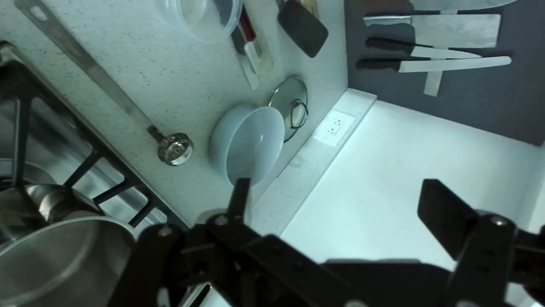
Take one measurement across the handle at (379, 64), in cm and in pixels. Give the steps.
Actual size ≈ 12.6 cm
Edge pixels: (356, 63), (400, 65)
Apparent size = √((400 − 356)² + (65 − 63)²) = 44 px
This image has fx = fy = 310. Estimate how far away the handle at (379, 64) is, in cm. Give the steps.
Distance from the camera = focal length × actual size / apparent size = 310 × 12.6 / 44 = 88.8 cm
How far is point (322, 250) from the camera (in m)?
0.75
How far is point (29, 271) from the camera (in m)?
0.35
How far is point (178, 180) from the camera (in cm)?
57.3
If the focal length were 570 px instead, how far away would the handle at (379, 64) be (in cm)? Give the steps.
Distance from the camera = focal length × actual size / apparent size = 570 × 12.6 / 44 = 163.2 cm
